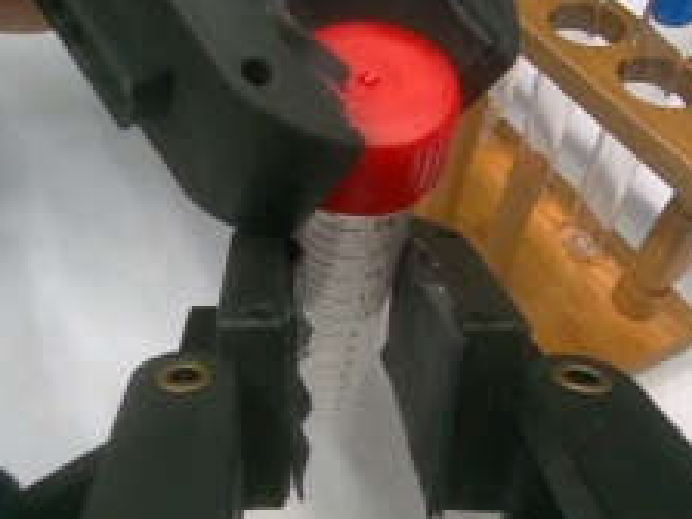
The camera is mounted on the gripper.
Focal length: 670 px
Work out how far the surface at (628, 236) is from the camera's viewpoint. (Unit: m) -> about 0.272 m
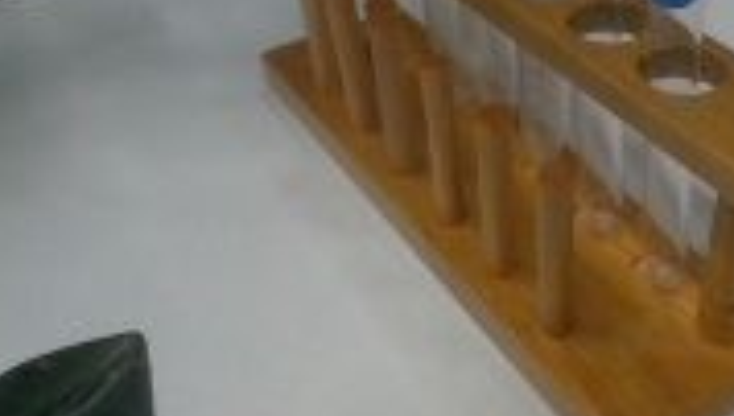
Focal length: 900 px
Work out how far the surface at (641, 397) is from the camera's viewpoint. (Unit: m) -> about 0.230 m
